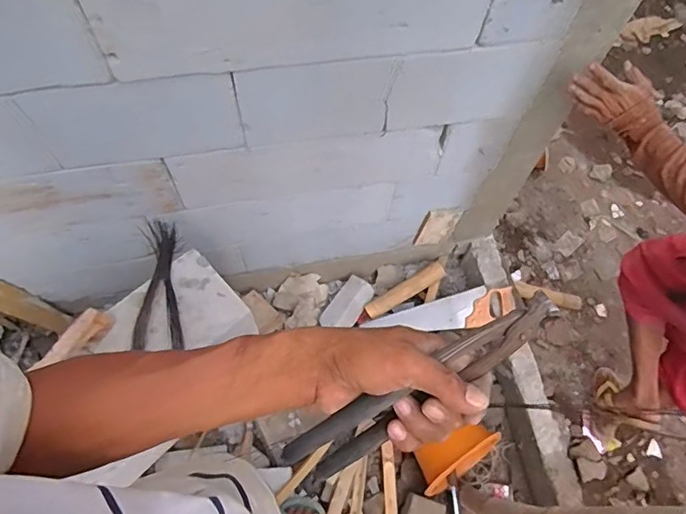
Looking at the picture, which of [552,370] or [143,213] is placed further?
[552,370]

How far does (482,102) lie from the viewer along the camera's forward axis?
1.004 m

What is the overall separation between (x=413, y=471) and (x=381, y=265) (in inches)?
24.48

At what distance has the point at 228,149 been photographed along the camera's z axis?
0.988 metres

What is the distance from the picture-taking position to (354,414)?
359 mm

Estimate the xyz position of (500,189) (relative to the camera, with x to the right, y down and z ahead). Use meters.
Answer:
(0.416, -0.179, 1.321)

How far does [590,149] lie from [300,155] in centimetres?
162.8

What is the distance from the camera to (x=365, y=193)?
4.089 ft

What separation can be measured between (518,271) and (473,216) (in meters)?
0.601

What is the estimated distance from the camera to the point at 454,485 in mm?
1382

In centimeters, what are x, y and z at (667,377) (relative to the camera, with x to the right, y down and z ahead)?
(85.2, 31.6, 130.8)

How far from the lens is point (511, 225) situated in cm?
197.2

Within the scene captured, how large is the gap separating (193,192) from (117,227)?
0.732ft

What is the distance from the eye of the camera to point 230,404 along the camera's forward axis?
1.231 ft

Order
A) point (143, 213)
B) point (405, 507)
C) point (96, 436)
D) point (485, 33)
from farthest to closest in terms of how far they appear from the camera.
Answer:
1. point (405, 507)
2. point (143, 213)
3. point (485, 33)
4. point (96, 436)

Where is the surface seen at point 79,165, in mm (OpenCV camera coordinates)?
(-497, -173, 953)

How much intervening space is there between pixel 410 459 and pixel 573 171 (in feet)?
4.633

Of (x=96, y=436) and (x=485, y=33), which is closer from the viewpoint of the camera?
(x=96, y=436)

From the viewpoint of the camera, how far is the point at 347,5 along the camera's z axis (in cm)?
75.4

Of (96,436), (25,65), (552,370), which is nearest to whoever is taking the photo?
(96,436)

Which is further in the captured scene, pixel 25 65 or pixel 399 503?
pixel 399 503

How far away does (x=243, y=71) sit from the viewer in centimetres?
82.1

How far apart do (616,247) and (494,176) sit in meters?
1.033
